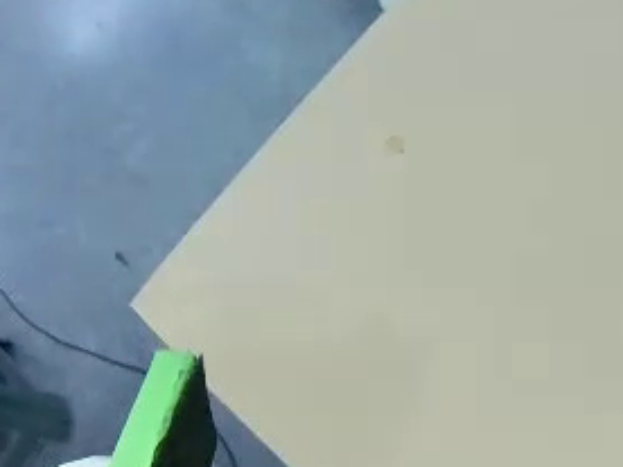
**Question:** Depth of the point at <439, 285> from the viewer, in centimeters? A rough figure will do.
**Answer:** Roughly 64 centimeters.

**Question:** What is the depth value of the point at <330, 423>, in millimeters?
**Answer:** Roughly 635 millimeters.

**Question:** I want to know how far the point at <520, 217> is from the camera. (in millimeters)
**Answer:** Roughly 637 millimeters.

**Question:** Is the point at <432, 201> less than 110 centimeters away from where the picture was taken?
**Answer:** Yes.

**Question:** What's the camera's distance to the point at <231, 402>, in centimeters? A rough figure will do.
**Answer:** Roughly 67 centimeters.

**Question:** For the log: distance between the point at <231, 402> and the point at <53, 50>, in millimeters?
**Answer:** Roughly 1733 millimeters.

